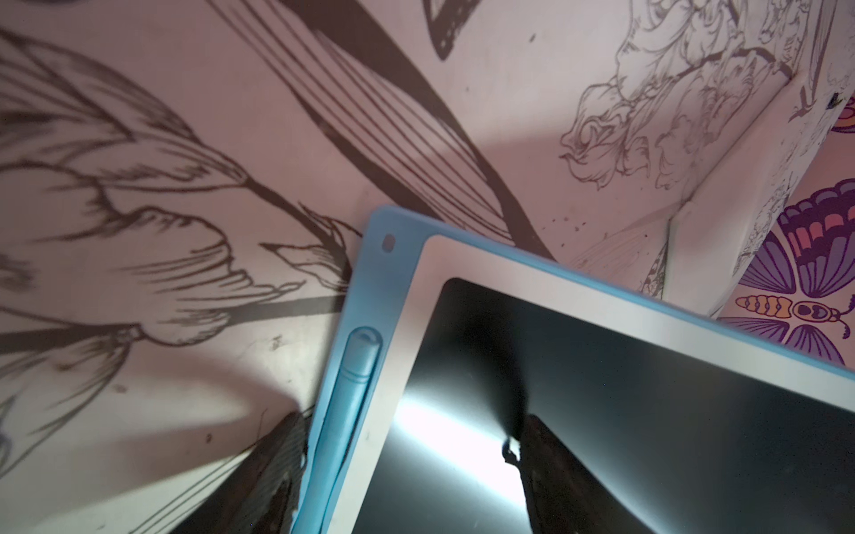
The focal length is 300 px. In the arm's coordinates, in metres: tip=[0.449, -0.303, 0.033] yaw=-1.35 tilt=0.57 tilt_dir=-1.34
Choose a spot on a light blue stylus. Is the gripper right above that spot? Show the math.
Light blue stylus: pixel (356, 383)
Going straight down, the gripper lands at: (413, 430)
Gap right in the picture ≈ -0.015 m
Gap up in the picture ≈ 0.022 m
Picture right, in the arm's axes = (cos(yaw), sin(yaw)) = (cos(-1.35), sin(-1.35)) = (0.219, -0.976)
Picture up, in the arm's axes = (-sin(yaw), cos(yaw)) = (0.976, 0.219)
Move = gap right · picture right + gap up · picture up = -0.015 · (0.219, -0.976) + 0.022 · (0.976, 0.219) = (0.018, 0.019) m
Target = tip + move = (0.449, -0.303) + (0.018, 0.019) = (0.467, -0.284) m
Distance to move = √(0.018² + 0.019²) = 0.026 m
Lined up (within 0.02 m)? 0.026 ≥ 0.02, so no
